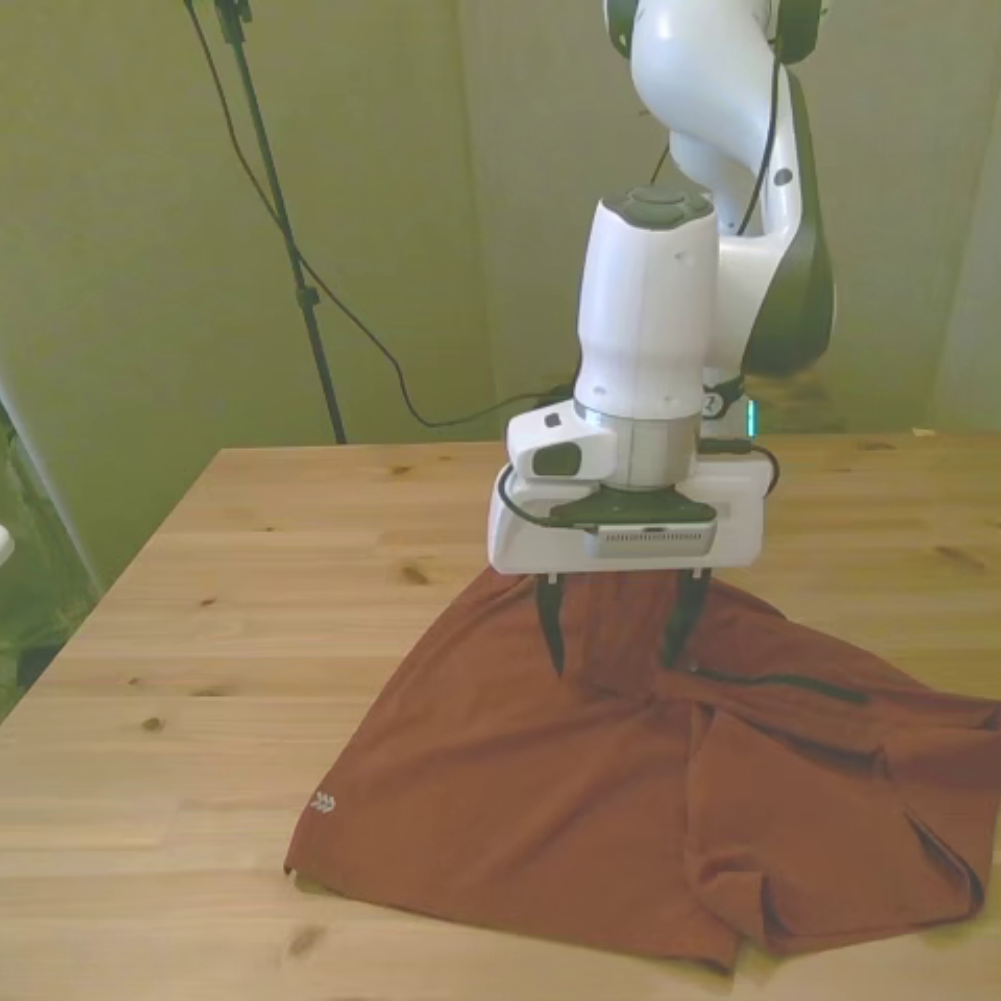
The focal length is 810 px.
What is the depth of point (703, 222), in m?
0.483
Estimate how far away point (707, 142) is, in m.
0.674
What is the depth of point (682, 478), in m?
0.550
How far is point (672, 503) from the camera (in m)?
0.576
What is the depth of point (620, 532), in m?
0.577
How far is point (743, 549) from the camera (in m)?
0.599
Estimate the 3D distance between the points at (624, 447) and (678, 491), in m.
0.068
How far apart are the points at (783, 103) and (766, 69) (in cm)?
3.0
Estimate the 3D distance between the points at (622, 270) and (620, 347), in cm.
4.6
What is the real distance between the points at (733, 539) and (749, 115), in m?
0.325
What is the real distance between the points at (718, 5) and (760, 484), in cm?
37.2
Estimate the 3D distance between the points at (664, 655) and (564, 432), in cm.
21.3
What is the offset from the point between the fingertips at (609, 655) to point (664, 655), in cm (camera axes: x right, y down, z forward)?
4.3, -0.1, -0.6
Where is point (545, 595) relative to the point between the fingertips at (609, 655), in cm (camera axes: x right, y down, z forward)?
-4.9, -5.4, -4.8
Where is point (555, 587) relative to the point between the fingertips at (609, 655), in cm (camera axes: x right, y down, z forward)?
-4.2, -6.0, -5.0
